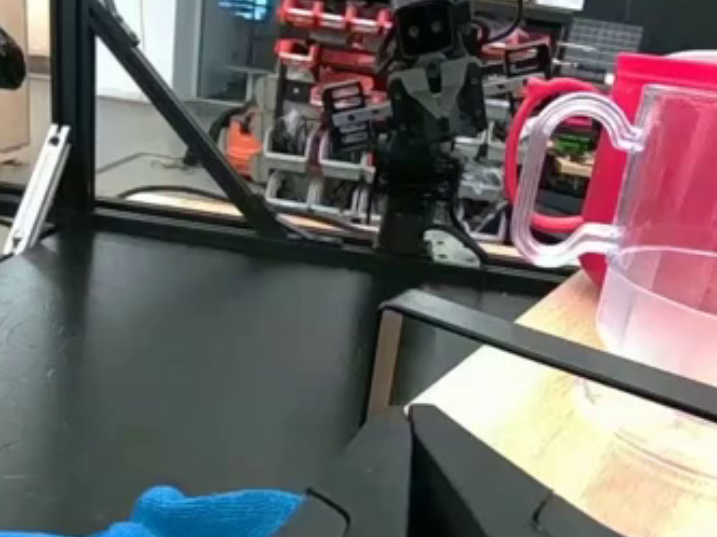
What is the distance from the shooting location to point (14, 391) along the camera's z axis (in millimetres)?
420

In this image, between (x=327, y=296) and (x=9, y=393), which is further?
(x=327, y=296)

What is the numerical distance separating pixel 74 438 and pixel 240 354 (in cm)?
15.2

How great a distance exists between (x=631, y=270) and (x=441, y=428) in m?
0.096

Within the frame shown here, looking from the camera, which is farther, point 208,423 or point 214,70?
point 214,70

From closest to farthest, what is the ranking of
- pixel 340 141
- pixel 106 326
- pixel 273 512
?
pixel 273 512 → pixel 106 326 → pixel 340 141

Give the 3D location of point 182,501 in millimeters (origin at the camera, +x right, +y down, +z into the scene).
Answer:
(-83, 110, 318)

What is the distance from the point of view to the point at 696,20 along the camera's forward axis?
11.609ft

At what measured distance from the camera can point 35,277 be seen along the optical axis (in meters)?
0.587

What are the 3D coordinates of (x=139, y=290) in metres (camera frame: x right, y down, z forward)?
(-0.190, 0.019, 0.597)

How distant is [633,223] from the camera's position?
0.554 feet

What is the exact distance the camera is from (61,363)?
460 mm

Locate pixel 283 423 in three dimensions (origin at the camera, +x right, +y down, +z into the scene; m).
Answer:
(-0.048, 0.099, 0.437)

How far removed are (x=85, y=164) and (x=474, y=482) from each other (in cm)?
71.7

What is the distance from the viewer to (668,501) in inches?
6.09

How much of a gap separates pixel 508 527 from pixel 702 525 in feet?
0.352

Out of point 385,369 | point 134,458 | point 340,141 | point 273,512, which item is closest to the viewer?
point 385,369

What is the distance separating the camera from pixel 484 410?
0.181 meters

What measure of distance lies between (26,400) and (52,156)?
13.24 inches

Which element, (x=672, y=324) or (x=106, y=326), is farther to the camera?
(x=106, y=326)

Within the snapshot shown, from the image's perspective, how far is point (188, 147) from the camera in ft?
2.334

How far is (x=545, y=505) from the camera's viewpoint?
2.76 inches

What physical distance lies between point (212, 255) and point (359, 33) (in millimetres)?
1482
